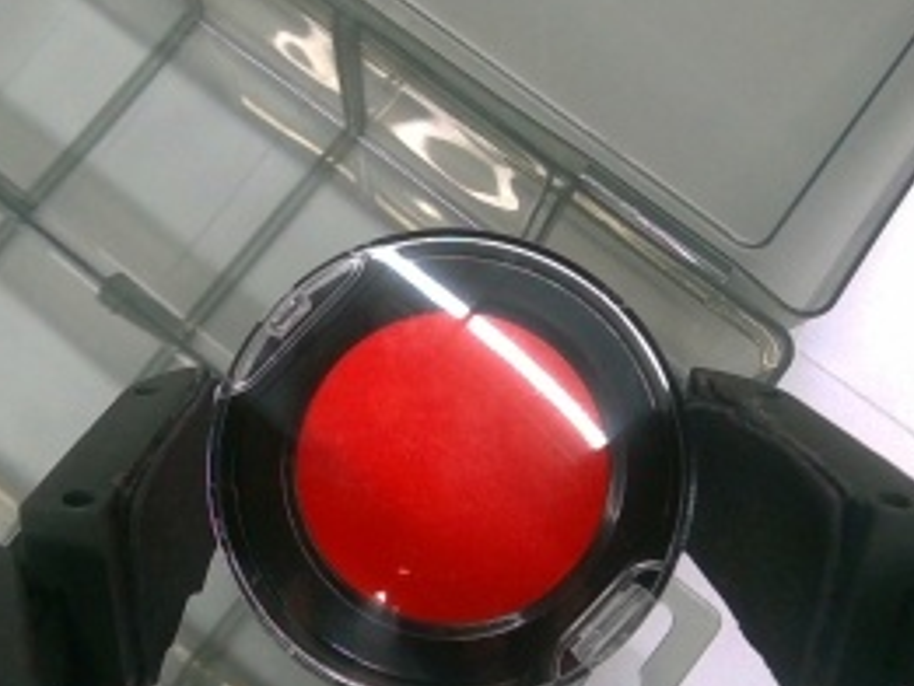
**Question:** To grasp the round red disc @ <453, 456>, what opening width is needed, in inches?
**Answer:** 1.4 inches

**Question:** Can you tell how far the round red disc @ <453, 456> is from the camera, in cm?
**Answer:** 8.4 centimeters

